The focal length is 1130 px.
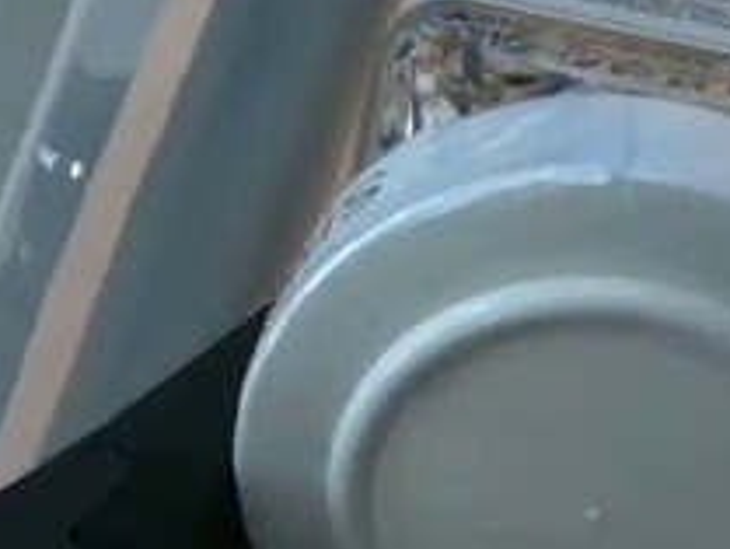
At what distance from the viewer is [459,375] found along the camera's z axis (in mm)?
66

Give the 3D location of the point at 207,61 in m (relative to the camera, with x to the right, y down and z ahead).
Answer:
(-0.024, -0.033, 0.175)

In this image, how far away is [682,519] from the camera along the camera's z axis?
67mm

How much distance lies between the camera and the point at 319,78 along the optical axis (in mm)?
181

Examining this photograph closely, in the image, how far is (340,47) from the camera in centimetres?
18.1

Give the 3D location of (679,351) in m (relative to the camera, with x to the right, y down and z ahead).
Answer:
(0.018, 0.004, 0.064)

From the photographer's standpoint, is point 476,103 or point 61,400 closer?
point 476,103

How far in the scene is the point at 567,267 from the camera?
6.4cm

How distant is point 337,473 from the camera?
6.9cm

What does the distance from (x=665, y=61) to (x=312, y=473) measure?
40 mm

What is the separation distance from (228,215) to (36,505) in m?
0.11

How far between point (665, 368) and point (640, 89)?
26mm

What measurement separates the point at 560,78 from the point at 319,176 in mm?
104

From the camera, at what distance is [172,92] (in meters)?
0.17

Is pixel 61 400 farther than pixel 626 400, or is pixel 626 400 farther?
pixel 61 400

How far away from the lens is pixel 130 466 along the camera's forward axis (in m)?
0.07

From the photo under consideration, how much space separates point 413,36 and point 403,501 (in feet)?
0.12

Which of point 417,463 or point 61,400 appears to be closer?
point 417,463

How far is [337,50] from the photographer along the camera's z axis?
0.18 m

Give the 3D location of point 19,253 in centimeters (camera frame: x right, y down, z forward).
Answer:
(-5.3, -0.4, 17.9)

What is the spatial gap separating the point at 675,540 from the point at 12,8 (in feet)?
3.74
